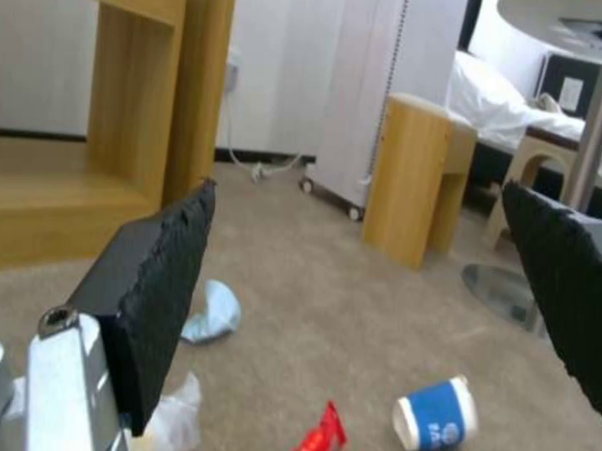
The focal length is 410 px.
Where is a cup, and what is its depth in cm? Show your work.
Pixel: (434, 417)
Edge pixels: (397, 433), (474, 404)
Size in pixels = sqrt((474 - 397)**2 + (433 - 404)**2) = 82 px
True size ~ 13.2 cm
Depth = focal length * true size / size in pixels = 410 * 13.2 / 82 = 66.0 cm
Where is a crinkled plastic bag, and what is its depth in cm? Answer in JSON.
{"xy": [172, 434], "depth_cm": 48.5}
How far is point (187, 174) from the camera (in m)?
1.00
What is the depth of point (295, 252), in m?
1.22
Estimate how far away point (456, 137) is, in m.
1.38
